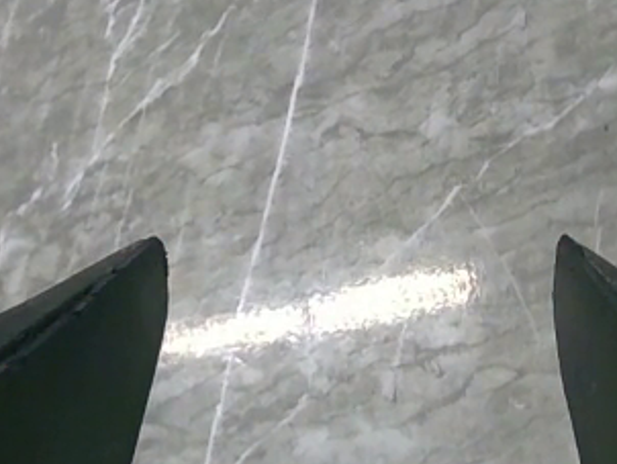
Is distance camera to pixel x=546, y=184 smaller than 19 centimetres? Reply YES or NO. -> NO
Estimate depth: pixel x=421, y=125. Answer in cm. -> about 33.2 centimetres
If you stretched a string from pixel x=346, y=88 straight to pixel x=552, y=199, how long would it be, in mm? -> about 103 millimetres
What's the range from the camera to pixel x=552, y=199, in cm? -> about 30.4 centimetres
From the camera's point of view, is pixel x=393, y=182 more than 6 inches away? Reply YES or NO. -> YES
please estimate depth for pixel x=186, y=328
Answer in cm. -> about 36.6 centimetres
